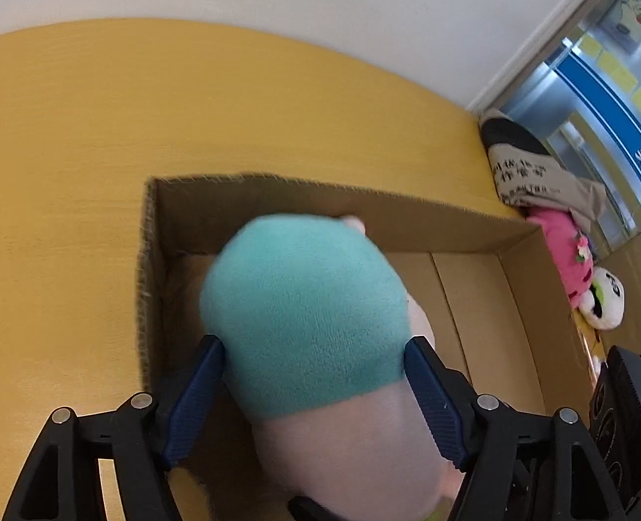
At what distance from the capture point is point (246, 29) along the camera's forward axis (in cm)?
47.0

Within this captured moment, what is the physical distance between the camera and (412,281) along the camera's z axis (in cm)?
29.9

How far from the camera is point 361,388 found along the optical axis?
0.371 feet

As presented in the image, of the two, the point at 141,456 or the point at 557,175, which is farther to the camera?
the point at 557,175

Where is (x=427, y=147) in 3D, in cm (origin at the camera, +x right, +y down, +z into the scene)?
(19.0, -19.9, 49.0)

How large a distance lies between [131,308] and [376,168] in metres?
0.321

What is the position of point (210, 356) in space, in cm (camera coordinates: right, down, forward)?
(-3.9, 3.4, 10.0)

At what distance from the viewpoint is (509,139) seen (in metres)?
0.652

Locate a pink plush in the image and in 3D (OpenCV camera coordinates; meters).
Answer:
[566,243], at (0.475, -0.031, 0.447)

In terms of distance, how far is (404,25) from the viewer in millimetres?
546

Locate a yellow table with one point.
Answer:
(46, 164)

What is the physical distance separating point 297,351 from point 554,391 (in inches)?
16.75

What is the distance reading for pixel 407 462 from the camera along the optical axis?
0.108m

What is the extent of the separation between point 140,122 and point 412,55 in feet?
2.267

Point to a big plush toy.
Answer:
(303,307)

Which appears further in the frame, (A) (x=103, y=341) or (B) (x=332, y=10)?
(B) (x=332, y=10)

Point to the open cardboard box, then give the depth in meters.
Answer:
(318,194), 0.191 meters

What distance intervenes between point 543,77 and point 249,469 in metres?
1.222

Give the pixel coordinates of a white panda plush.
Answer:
(607, 301)

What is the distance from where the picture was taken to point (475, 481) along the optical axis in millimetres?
45

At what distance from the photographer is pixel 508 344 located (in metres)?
0.333

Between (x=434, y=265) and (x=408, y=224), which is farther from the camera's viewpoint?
(x=434, y=265)
